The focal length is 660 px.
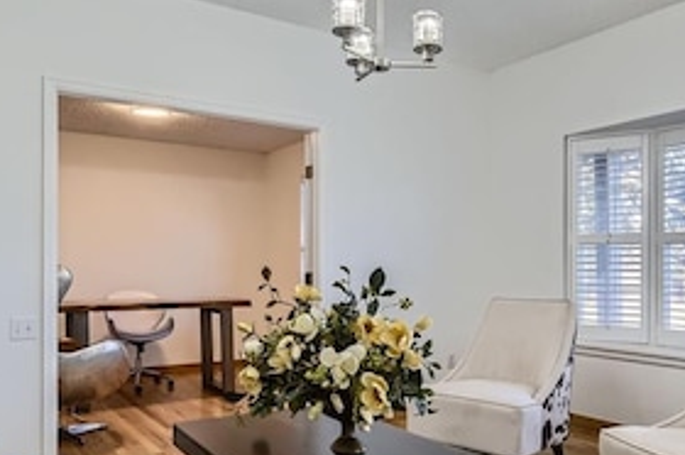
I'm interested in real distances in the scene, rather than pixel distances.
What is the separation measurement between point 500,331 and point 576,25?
2.05 meters

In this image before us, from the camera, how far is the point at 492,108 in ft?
17.3

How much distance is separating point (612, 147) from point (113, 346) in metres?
3.61

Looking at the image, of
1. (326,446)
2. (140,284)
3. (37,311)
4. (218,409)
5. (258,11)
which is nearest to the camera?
(326,446)

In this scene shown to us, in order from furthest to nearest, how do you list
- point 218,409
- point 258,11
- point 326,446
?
1. point 218,409
2. point 258,11
3. point 326,446

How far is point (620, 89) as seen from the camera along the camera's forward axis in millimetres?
4210

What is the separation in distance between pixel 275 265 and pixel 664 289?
4.38 m

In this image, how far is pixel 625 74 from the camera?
418 centimetres

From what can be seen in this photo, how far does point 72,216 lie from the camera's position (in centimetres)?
688

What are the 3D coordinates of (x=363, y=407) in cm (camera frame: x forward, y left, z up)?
(201, -7, -56)

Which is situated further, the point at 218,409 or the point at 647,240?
the point at 218,409

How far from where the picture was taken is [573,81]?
4.55 metres

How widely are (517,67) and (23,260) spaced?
3587 mm

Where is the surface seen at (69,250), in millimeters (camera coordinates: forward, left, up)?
(6822, 2609, -261)

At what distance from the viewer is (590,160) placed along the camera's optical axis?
4.53 meters

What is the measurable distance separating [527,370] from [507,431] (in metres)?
0.59

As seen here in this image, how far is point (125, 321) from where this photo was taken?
22.1 feet

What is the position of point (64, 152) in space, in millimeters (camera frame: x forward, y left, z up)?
(6873, 2637, 686)

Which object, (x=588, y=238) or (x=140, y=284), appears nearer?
(x=588, y=238)

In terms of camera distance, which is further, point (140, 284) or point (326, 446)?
point (140, 284)

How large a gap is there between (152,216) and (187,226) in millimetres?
364

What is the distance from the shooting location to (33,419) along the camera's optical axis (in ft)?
11.7

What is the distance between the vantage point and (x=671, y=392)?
3762 mm
